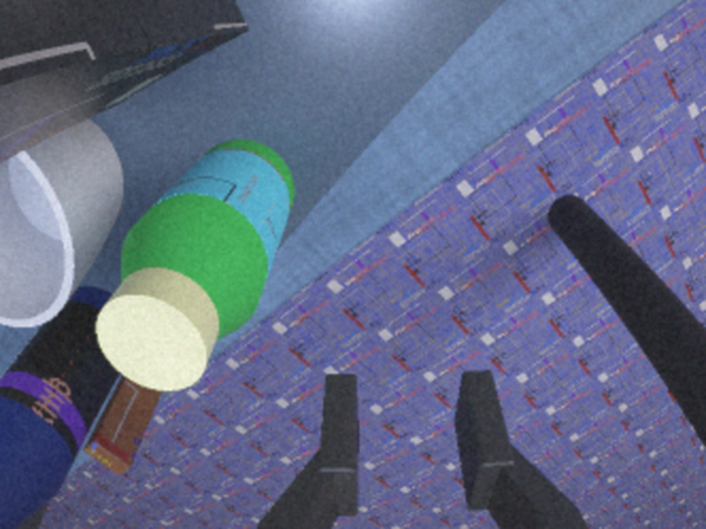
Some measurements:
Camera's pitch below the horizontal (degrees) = 61
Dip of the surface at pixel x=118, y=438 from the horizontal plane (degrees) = 90
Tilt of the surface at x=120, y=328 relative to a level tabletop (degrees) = 0
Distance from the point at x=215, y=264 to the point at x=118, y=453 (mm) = 150
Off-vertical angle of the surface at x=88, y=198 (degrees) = 6
